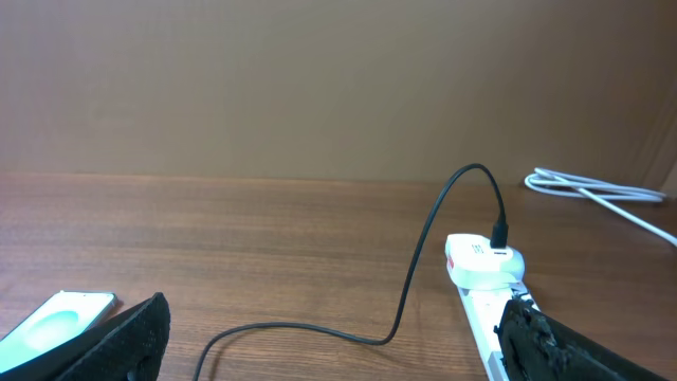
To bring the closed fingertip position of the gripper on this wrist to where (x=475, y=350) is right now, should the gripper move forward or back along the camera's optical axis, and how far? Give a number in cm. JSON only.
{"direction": "forward", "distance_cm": 21.0}

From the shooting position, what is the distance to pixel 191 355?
0.298 m

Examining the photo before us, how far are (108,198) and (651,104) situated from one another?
0.909 meters

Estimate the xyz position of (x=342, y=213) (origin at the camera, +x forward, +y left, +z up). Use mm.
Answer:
(530, -11, -36)

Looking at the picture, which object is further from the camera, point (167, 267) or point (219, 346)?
point (167, 267)

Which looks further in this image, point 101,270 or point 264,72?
point 264,72

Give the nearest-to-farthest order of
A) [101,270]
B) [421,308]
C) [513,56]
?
[421,308], [101,270], [513,56]

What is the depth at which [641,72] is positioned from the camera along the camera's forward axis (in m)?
0.536

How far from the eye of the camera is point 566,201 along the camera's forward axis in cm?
57.2

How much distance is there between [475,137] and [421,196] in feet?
0.468

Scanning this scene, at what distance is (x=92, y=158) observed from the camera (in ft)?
2.150

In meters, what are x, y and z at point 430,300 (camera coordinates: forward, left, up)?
(0.362, -0.100, -0.117)

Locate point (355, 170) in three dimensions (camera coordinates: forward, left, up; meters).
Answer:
(0.637, -0.038, 0.034)

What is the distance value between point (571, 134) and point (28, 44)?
0.934 metres

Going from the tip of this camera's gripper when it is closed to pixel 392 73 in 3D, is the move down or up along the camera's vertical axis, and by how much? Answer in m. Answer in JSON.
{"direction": "up", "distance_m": 0.224}

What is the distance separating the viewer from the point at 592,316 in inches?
13.49

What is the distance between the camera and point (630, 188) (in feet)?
1.911

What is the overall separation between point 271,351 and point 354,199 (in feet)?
1.020

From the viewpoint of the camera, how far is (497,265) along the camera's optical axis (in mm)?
329

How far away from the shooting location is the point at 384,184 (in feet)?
2.051

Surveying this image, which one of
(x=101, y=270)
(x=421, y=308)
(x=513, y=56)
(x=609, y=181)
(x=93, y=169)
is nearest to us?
(x=421, y=308)

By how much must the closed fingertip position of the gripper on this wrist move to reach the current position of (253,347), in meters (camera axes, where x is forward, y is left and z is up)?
(0.211, 0.073, -0.107)

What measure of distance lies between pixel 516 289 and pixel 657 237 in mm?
306

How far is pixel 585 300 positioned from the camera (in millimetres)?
364

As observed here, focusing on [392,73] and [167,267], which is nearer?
[167,267]

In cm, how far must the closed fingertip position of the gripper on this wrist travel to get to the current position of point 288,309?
27.3

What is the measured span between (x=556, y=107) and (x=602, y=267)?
0.281m
